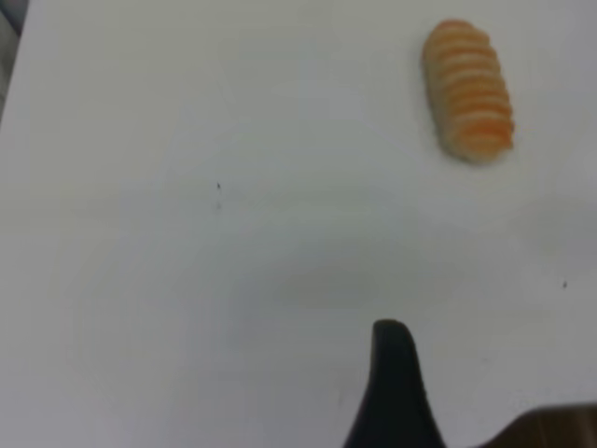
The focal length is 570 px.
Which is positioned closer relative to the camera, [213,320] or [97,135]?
[213,320]

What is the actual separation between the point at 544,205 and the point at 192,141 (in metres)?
0.313

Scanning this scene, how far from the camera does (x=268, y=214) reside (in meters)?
0.487

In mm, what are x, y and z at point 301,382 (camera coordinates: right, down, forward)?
(-2, 112, 423)

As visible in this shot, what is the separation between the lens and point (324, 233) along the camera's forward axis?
1.566 ft

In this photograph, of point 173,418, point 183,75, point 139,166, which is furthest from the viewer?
point 183,75

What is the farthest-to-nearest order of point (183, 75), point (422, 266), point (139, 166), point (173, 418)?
point (183, 75), point (139, 166), point (422, 266), point (173, 418)

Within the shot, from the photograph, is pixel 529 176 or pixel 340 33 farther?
pixel 340 33

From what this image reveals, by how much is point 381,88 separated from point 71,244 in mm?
314

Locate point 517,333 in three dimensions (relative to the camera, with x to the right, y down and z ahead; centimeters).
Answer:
(16.0, 7.8, 43.5)

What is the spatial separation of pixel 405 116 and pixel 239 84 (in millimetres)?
163

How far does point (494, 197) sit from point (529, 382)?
0.155 m

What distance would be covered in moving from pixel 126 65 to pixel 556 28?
43.1cm

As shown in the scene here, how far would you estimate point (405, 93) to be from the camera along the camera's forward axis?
1.791 feet

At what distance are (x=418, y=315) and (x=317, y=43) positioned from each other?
29.9cm

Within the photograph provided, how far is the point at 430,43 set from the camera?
538mm

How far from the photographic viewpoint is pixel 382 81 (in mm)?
554

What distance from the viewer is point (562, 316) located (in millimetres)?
440

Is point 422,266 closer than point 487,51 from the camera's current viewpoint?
Yes

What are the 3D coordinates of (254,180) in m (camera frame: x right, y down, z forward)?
(-0.045, -0.044, 0.504)

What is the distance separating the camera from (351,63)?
0.566 m

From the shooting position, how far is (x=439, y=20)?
590 millimetres

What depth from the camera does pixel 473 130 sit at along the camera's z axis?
475mm
